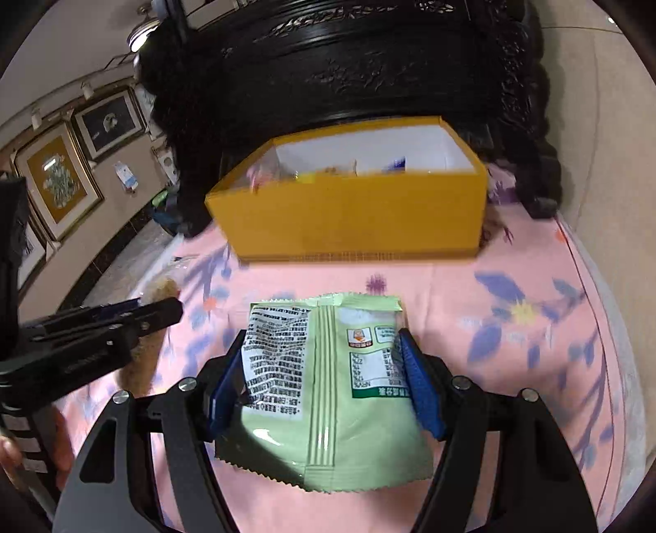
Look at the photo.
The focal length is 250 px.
Tell me whether point (443, 219) is closer to the camera than point (193, 118).
=> yes
Work out how far the pale green foil bag at pixel (325, 390) is from the camera's viewpoint. Measure in m. Digits only.
=> 0.087
How far off is point (266, 228) from whoever took this picture (m)? Digits only.
=> 0.302
I'd like the distance from the camera to point (362, 233). Measure in m. Digits only.
=> 0.278
